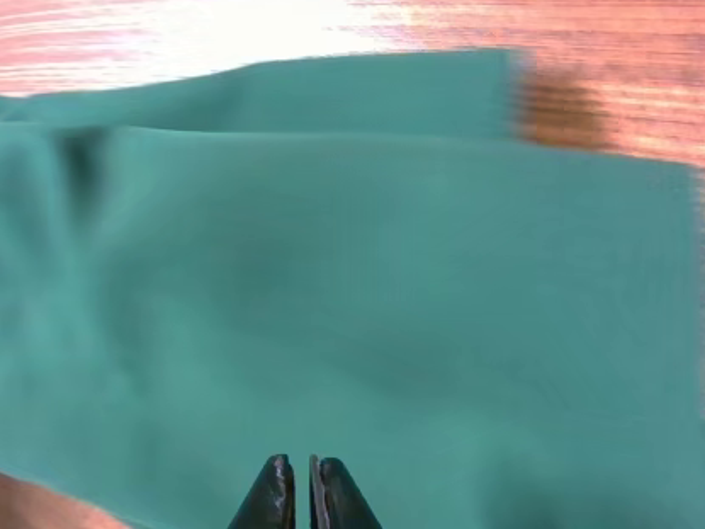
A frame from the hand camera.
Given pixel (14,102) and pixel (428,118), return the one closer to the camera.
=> pixel (428,118)
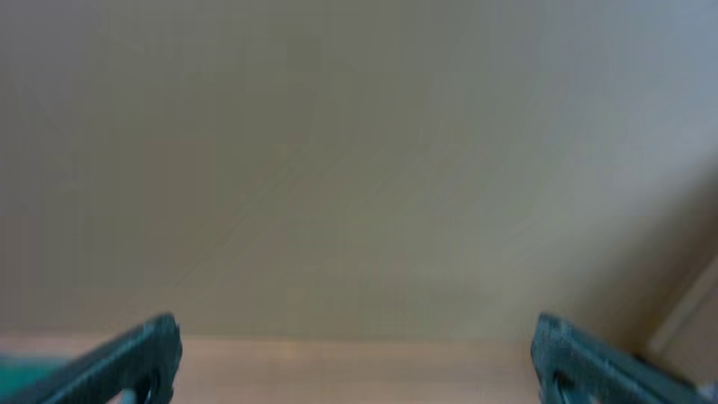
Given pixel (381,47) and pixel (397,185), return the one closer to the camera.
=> pixel (381,47)
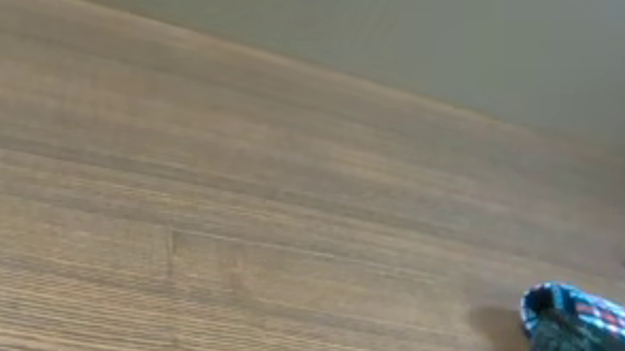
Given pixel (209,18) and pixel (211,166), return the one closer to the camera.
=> pixel (211,166)
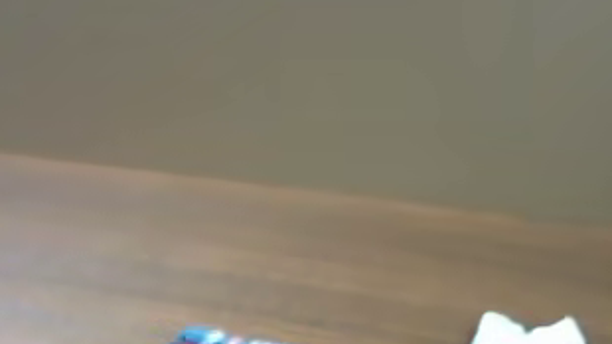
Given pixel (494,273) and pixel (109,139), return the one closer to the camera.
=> pixel (494,273)
